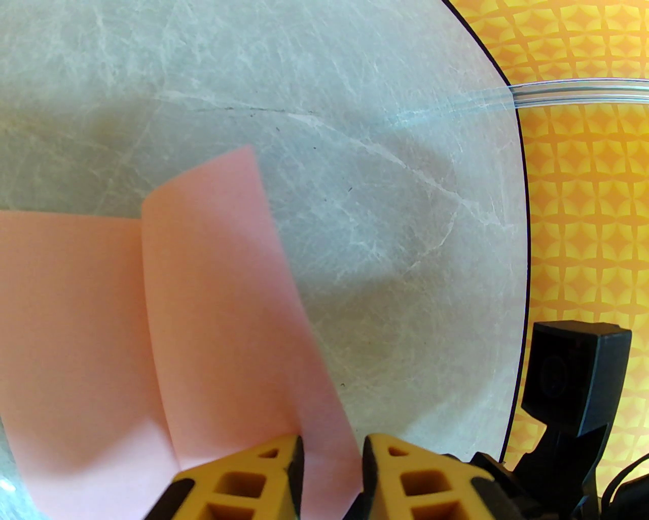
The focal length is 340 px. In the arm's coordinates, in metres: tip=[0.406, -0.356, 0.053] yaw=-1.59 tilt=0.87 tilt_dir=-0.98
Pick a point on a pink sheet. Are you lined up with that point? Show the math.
Pink sheet: pixel (59, 407)
Going straight down, the gripper lands at: (232, 394)
Error right in the image ≈ -0.065 m
Error up in the image ≈ 0.006 m (as if seen from straight overhead; perspective puts the point's pixel below the landing spot)
Image right, in the arm's axes = (cos(yaw), sin(yaw)) = (cos(-1.59), sin(-1.59)) = (-0.019, -1.000)
Image up, in the arm's axes = (-sin(yaw), cos(yaw)) = (1.000, -0.019)
Move = error right × image right + error up × image up = -0.065 × (-0.019, -1.000) + 0.006 × (1.000, -0.019) = (0.007, 0.065) m
New position = tip + move = (0.406, -0.356) + (0.007, 0.065) = (0.413, -0.291) m
Distance to move = √(0.007² + 0.065²) = 0.065 m
Lined up (within 0.02 m)? 0.065 ≥ 0.02, so no
